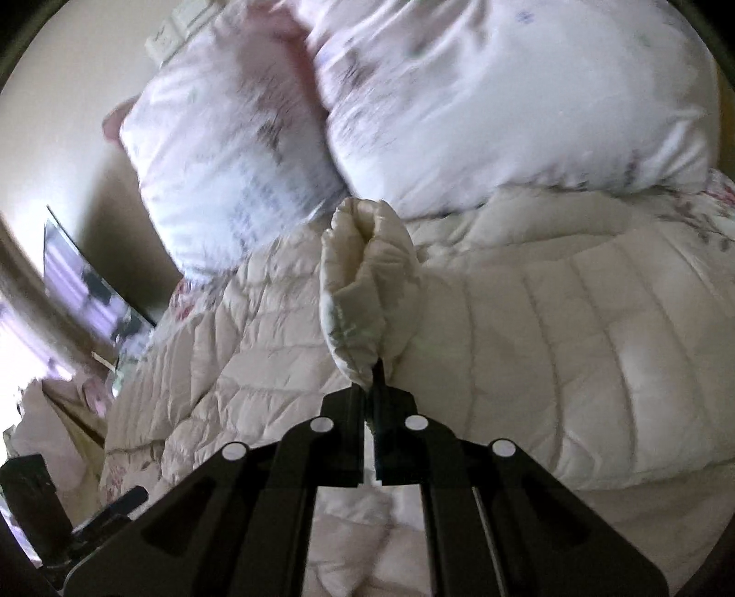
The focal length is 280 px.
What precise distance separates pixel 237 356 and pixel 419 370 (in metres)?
0.19

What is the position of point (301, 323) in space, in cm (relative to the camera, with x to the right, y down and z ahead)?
(-5.9, 2.1, 25.1)

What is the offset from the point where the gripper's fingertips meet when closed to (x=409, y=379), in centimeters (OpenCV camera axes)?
(2.7, 1.4, 4.6)

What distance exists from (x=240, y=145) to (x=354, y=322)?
0.968ft

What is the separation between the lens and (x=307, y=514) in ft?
0.16

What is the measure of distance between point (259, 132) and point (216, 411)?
304mm

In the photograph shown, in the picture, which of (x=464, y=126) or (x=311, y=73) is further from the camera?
(x=311, y=73)

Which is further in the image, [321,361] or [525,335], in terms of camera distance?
[321,361]

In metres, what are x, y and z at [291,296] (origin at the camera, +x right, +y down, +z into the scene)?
(-0.076, -0.004, 0.279)

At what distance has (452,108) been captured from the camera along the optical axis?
199mm

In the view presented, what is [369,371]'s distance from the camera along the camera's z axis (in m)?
0.11

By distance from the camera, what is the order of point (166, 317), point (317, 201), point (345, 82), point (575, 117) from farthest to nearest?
point (166, 317), point (317, 201), point (345, 82), point (575, 117)

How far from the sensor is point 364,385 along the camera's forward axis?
4.16 inches

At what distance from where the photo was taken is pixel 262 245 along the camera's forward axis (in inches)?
12.89

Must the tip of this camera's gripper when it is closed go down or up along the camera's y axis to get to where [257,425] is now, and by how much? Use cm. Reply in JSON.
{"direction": "down", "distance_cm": 6.2}

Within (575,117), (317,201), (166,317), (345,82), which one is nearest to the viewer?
(575,117)

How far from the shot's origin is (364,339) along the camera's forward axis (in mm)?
113

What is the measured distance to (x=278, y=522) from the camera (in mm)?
43

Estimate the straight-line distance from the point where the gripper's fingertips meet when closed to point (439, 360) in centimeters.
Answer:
6.6

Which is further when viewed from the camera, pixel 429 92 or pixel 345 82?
pixel 345 82

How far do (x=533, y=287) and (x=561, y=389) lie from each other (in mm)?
81

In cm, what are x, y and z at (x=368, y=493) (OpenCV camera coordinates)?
(0.1, 10.9, 13.3)

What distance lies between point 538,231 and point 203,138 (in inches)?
15.35

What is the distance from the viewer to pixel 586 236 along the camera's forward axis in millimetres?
182

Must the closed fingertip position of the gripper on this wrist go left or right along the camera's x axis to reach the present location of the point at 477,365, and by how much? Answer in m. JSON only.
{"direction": "right", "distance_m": 0.068}

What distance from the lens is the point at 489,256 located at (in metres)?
0.21

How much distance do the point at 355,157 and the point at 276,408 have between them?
9.85 inches
